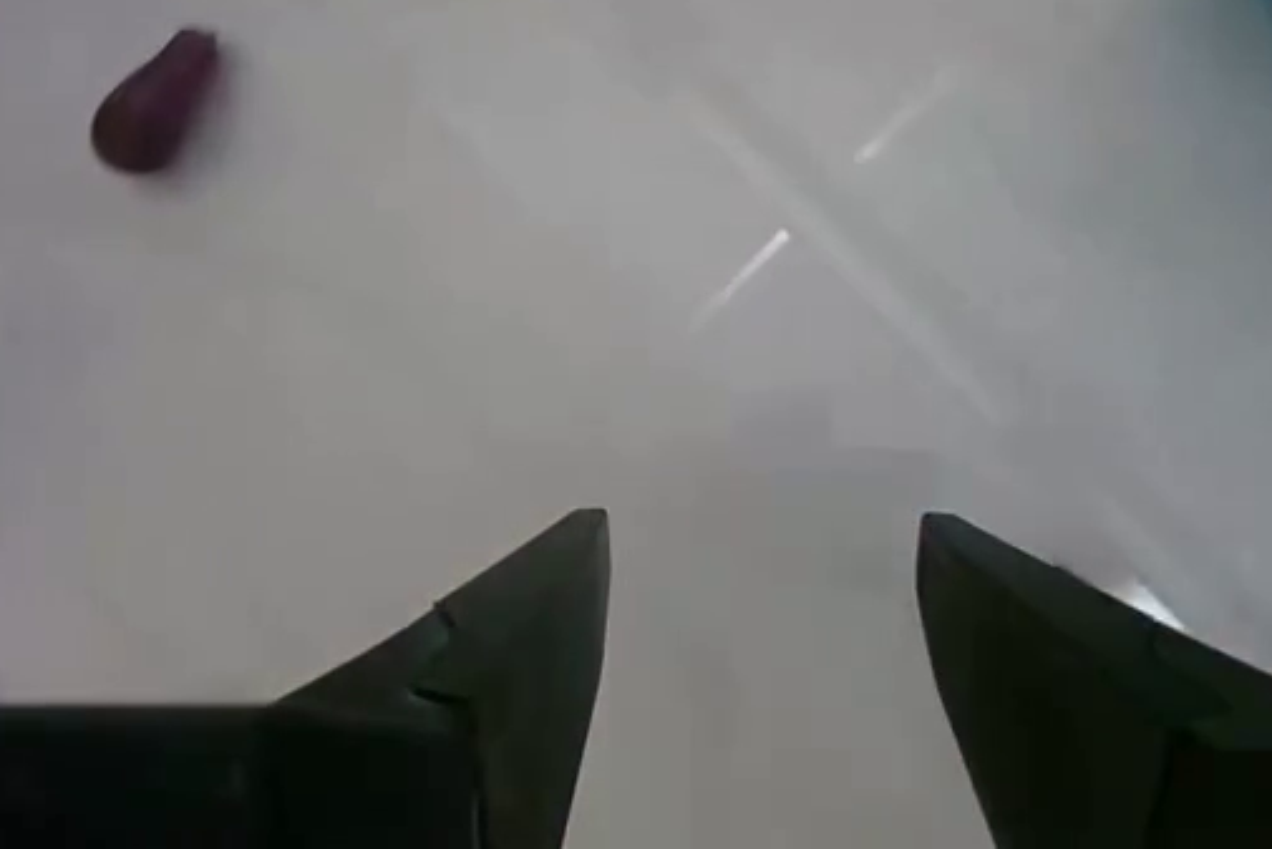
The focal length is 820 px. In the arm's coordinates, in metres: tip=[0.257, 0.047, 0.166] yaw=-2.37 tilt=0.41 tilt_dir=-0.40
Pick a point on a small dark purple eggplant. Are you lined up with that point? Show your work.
Small dark purple eggplant: at (149, 109)
Going straight down, the gripper lands at: (806, 463)
Offset right in the image ≈ -0.229 m
Offset up in the image ≈ 0.126 m
Image right, in the arm's axes = (cos(yaw), sin(yaw)) = (cos(-2.37), sin(-2.37)) = (-0.717, -0.697)
Image up, in the arm's axes = (-sin(yaw), cos(yaw)) = (0.697, -0.717)
Move = offset right · image right + offset up · image up = -0.229 · (-0.717, -0.697) + 0.126 · (0.697, -0.717) = (0.252, 0.069) m
Target = tip + move = (0.257, 0.047) + (0.252, 0.069) = (0.509, 0.116) m
Distance to move = √(0.252² + 0.069²) = 0.261 m
Lined up (within 0.02 m)? 0.261 ≥ 0.02, so no
